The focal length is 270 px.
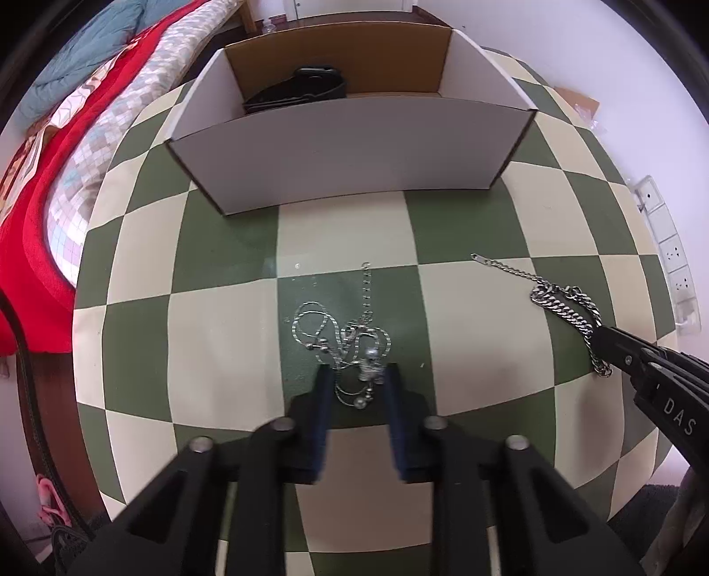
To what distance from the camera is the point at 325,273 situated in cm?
13.9

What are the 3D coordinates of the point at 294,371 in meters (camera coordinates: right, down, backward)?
(-0.030, 0.035, -0.127)

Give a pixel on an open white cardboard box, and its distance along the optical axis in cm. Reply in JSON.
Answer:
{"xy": [354, 145], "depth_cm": 11.3}

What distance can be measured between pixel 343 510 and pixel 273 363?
86 mm

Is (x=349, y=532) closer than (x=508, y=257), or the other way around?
(x=349, y=532)

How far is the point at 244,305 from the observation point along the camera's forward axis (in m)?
0.14

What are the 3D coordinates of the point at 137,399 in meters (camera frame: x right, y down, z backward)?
(-0.140, 0.063, -0.122)

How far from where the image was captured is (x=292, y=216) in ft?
0.49

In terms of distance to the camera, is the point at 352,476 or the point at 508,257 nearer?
the point at 352,476

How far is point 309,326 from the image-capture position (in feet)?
0.43

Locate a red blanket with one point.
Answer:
[39,190]

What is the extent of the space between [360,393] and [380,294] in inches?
1.95

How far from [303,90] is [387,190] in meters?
0.11

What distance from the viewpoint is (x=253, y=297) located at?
13.7 centimetres

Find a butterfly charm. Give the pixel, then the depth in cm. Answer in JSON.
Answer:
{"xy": [371, 368], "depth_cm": 12.6}

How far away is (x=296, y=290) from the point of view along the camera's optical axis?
137mm

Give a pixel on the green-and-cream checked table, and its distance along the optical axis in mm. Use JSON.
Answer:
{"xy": [213, 337], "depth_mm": 132}

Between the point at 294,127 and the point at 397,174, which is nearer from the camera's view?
the point at 294,127

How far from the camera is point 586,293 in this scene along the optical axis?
0.435ft

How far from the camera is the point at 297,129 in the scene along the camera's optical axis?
98mm

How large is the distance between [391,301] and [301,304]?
4.5 centimetres
